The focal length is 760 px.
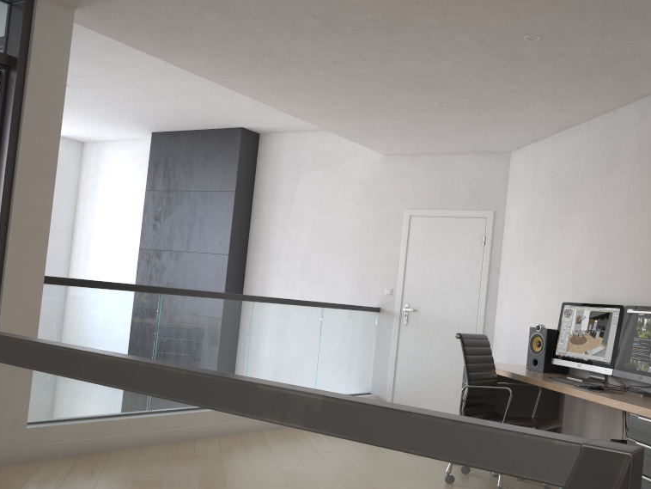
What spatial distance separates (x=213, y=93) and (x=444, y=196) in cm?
248

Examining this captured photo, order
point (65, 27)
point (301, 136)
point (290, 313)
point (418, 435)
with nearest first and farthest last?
point (418, 435)
point (65, 27)
point (290, 313)
point (301, 136)

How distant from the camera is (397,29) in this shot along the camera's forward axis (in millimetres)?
4396

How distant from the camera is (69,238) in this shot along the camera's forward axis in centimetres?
1082

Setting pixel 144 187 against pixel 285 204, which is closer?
pixel 285 204

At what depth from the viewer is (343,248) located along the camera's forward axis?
8232 mm

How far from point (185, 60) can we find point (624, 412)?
150 inches

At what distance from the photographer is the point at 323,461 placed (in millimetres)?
1002

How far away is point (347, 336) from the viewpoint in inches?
293

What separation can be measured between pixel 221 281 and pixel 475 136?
11.4ft

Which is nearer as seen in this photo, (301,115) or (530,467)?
(530,467)

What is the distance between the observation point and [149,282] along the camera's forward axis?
9.41m

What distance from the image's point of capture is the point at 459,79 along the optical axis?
17.0ft

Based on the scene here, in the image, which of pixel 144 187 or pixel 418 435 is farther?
pixel 144 187

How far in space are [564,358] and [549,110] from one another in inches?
72.7

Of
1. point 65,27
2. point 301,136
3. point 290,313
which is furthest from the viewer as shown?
point 301,136

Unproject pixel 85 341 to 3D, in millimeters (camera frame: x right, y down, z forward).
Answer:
(-1541, 624, 4897)

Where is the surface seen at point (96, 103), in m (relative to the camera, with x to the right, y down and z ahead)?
(-2.49, -1.53, 8.41)

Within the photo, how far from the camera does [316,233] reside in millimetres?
8452

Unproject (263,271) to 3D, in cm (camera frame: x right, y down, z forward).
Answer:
(-72, 31, 882)

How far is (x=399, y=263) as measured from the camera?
7.81 meters

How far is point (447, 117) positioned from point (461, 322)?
7.01 feet

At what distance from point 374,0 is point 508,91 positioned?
170 centimetres
